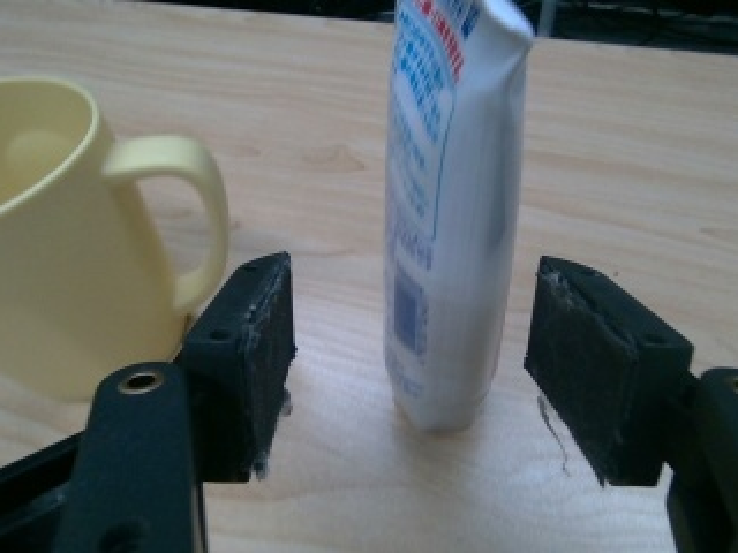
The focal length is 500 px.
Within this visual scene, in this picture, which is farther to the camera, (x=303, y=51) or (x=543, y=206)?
(x=303, y=51)

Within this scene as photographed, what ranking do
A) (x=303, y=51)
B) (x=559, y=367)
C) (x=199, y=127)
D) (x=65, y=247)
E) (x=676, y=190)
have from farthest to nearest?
(x=303, y=51) → (x=199, y=127) → (x=676, y=190) → (x=65, y=247) → (x=559, y=367)

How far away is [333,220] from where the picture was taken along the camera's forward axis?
0.260m

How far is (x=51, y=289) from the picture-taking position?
0.496 feet

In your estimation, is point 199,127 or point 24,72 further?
point 24,72

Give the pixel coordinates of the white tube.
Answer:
(450, 220)

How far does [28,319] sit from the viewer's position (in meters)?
0.154

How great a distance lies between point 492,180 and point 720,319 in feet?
0.518

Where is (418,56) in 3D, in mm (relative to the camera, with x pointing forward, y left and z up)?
(99, -10, 44)

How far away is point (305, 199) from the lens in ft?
0.894

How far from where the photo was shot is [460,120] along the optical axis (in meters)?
0.098

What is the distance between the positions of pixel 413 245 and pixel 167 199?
21.0 centimetres

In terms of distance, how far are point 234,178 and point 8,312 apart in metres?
0.159

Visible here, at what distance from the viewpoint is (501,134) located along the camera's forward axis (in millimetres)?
99

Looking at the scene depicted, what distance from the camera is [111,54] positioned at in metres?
0.408

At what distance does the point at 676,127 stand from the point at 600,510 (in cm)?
22.6

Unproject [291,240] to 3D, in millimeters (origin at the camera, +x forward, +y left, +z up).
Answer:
(254, 39, 18)

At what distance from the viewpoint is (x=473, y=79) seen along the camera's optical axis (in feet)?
0.307
